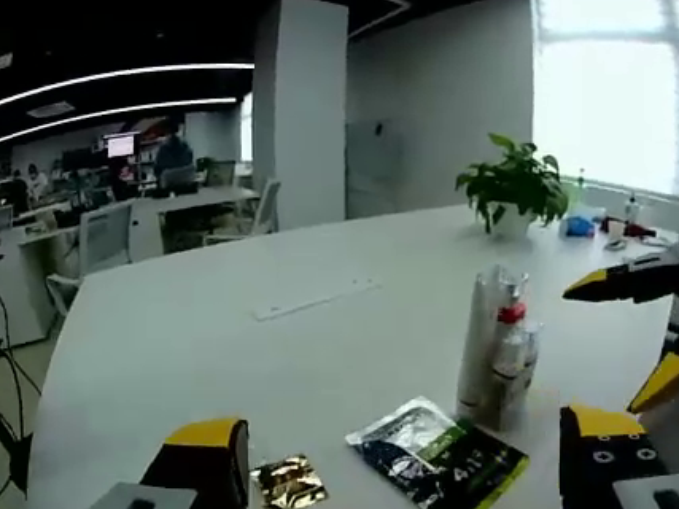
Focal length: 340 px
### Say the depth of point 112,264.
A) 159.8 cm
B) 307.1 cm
A)

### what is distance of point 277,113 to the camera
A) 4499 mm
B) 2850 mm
B)

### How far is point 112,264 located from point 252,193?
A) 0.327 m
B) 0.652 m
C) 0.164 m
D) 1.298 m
D)

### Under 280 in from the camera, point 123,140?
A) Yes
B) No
A)

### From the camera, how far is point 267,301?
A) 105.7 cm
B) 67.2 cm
B)

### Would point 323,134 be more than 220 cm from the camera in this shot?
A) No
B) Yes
B)

